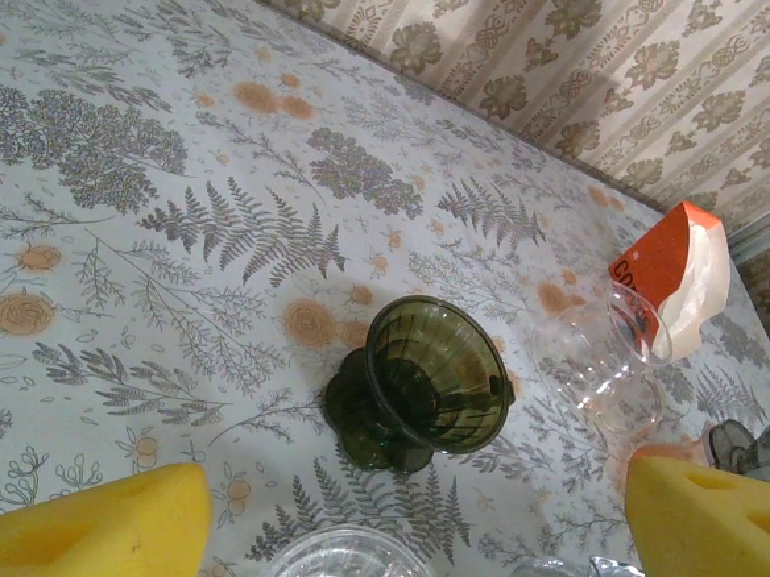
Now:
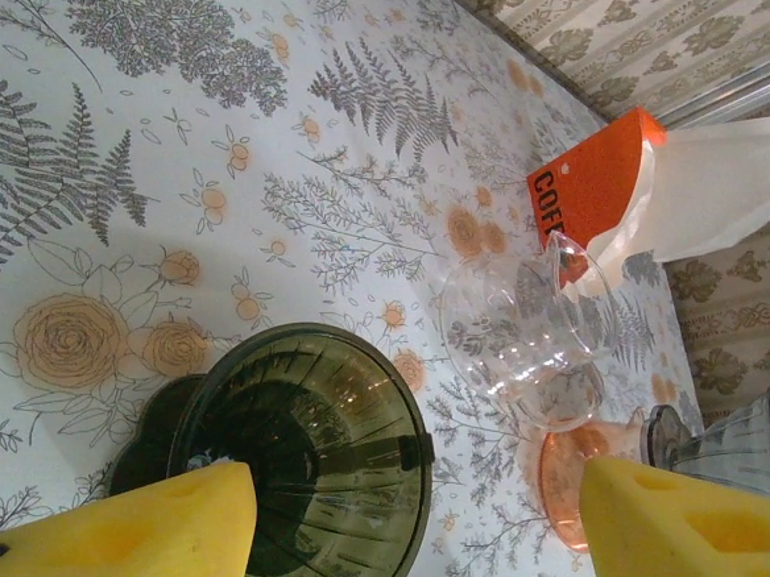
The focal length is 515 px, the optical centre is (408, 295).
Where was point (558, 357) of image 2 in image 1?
[625, 369]
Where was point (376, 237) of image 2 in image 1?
[482, 294]
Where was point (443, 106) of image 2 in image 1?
[533, 216]
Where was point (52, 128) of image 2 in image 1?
[303, 222]
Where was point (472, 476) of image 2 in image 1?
[563, 469]
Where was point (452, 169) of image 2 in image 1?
[542, 257]
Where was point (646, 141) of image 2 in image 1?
[694, 223]
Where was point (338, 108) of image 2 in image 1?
[455, 216]
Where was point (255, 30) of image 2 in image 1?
[404, 174]
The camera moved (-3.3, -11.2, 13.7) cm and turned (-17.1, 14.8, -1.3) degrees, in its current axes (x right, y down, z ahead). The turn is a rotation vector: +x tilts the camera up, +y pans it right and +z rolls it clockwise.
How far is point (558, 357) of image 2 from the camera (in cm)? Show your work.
Same point in image 1: (625, 369)
Lens distortion: small
Without the rotation = (625, 369) rotated by (17.1, -14.8, 1.3) degrees = (480, 217)
Disparity in y = 217 - 357 = -140 px
Pixels from centre = 217 - 295 = -78 px
Depth = (focal length · move down - pixels from centre · move ahead) / disparity = (515 · (-11.2) - (-78) · 13.7) / (-140) = (-5768 - (-1068.6)) / (-140) = -4699.4 / (-140) = 33.6 cm
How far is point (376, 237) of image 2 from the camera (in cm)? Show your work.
Same point in image 1: (482, 294)
Lens distortion: small
Without the rotation = (482, 294) rotated by (17.1, -14.8, 1.3) degrees = (349, 135)
Disparity in y = 135 - 237 = -102 px
Pixels from centre = 135 - 295 = -160 px
Depth = (focal length · move down - pixels from centre · move ahead) / disparity = (515 · (-11.2) - (-160) · 13.7) / (-102) = (-5768 - (-2192)) / (-102) = -3576 / (-102) = 35.1 cm
